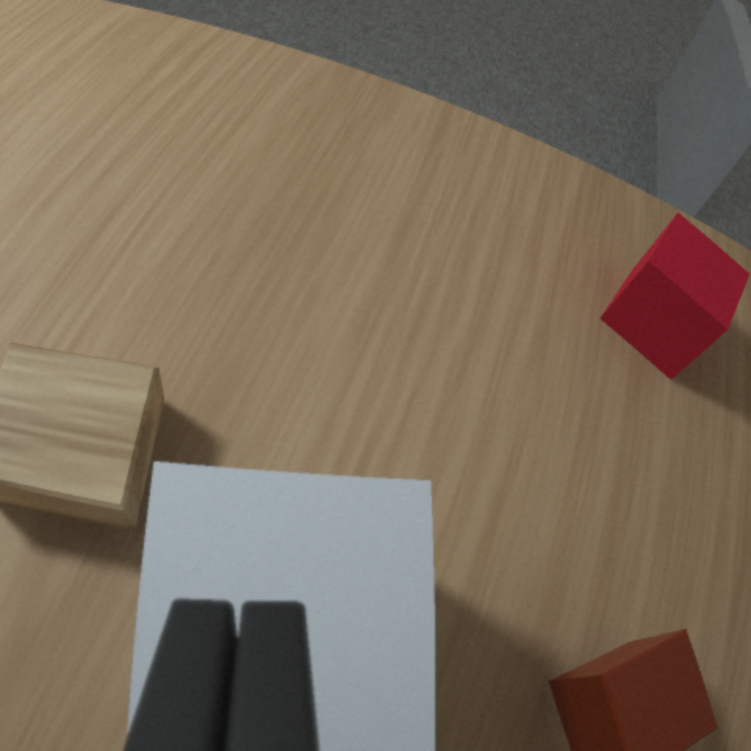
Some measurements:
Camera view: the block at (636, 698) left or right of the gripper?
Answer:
Going by the photo, right.
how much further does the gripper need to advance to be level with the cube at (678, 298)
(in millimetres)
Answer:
Roughly 130 mm ahead of the tips.
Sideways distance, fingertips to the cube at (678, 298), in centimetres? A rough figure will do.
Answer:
Around 14 cm to the right.
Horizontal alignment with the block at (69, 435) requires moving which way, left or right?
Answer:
Left, that's it.
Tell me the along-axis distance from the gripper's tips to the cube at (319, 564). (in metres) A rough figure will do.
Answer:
Looks like 0.03 m.
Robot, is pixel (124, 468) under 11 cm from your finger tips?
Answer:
yes
